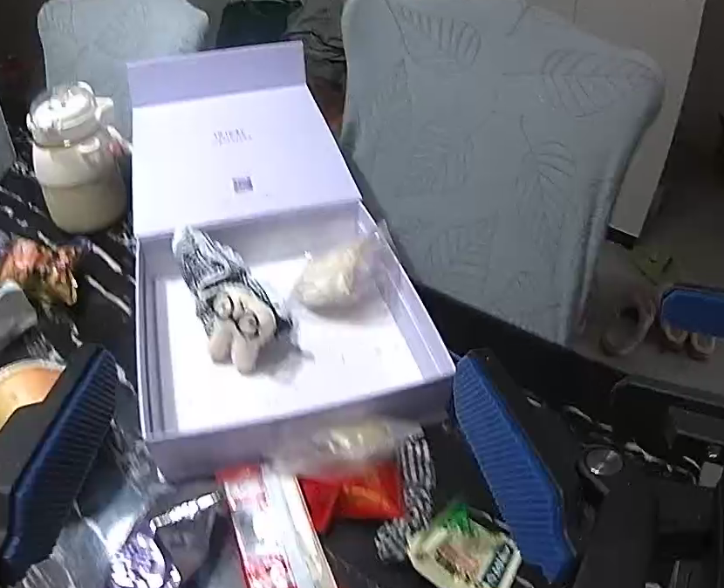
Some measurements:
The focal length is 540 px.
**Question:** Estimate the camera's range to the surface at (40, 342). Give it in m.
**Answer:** 0.440

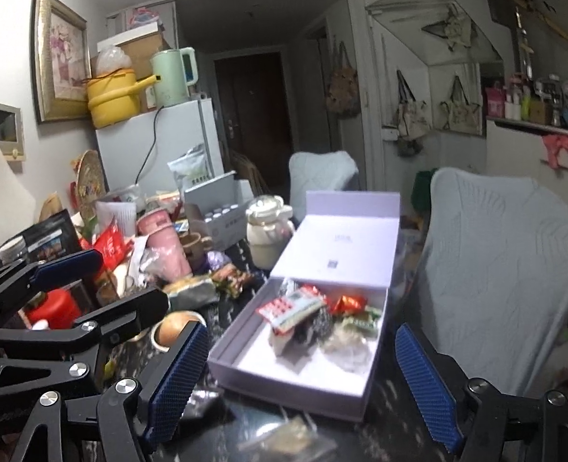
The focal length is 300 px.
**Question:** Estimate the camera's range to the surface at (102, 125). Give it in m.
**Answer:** 0.991

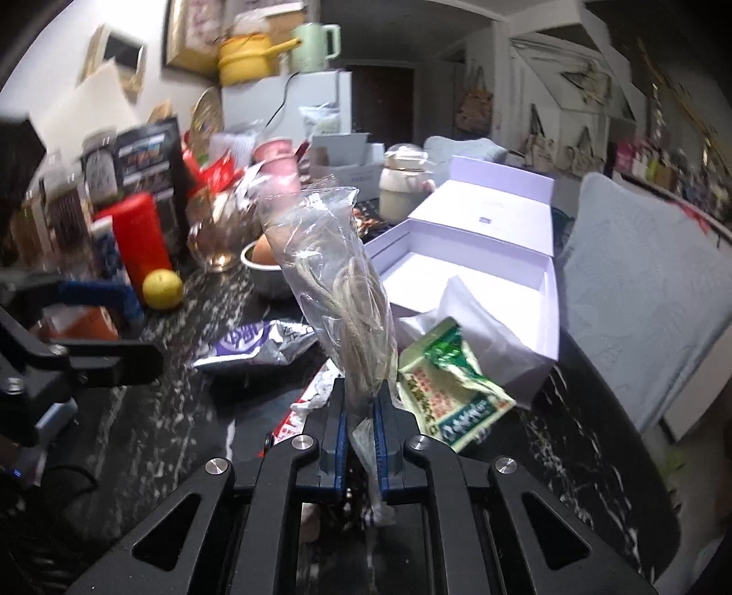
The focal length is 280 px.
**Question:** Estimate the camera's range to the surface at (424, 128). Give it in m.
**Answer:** 3.084

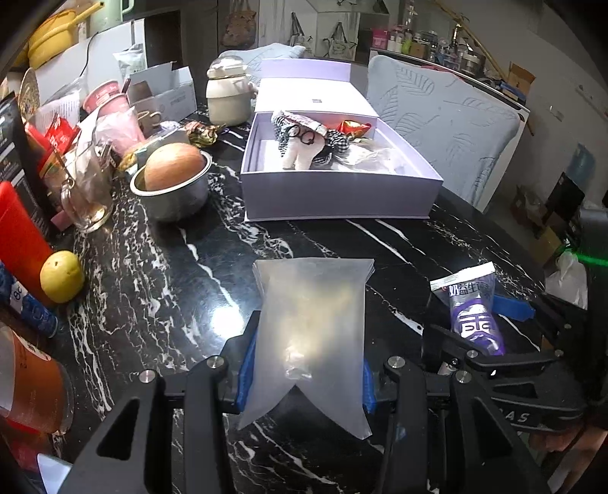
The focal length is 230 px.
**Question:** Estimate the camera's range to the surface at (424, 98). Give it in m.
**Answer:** 0.458

